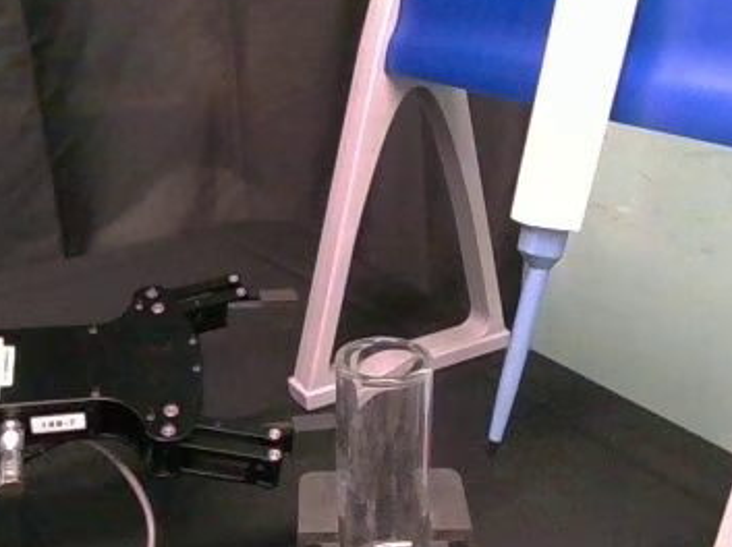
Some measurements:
Operator: Give me the difference in range between pixel (461,400) and the tube located at (380,452), the first being farther. No need to be exact.
Robot: I'd say 394mm.
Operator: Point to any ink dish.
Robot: No ink dish in view, so I can't say.
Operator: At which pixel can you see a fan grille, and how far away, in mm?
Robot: I can't tell, because I don't see any fan grille.
